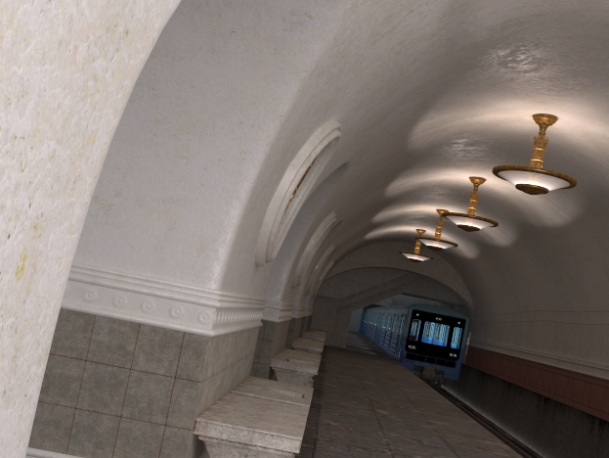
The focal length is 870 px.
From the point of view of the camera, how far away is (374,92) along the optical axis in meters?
6.93

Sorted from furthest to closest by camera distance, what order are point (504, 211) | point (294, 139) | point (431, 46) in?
1. point (504, 211)
2. point (431, 46)
3. point (294, 139)

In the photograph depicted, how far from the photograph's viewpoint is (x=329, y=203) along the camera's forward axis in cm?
1104

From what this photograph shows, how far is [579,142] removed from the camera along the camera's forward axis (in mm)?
10950

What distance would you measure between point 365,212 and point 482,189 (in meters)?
2.50

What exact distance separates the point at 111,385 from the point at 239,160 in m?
1.42

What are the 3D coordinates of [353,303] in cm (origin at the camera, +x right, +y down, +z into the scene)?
(180, 275, 3174)

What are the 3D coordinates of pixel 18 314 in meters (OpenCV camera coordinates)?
(-0.60, 0.18, 1.87)

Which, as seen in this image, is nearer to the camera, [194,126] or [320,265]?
[194,126]

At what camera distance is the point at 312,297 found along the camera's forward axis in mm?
24221

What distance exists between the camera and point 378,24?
514 centimetres

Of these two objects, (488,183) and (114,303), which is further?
(488,183)

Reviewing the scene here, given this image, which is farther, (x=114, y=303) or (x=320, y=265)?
(x=320, y=265)

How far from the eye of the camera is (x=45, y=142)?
178 centimetres

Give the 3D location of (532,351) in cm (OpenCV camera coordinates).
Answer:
(546, 294, 2039)

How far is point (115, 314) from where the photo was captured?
16.0 feet

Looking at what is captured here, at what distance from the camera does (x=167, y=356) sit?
485 cm

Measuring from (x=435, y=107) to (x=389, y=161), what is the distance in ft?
8.55

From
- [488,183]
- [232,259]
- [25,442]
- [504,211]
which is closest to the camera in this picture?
[25,442]

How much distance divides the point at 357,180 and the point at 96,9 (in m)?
9.82

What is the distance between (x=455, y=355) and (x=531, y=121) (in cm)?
1988

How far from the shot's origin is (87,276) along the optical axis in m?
4.90

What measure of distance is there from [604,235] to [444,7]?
349 inches
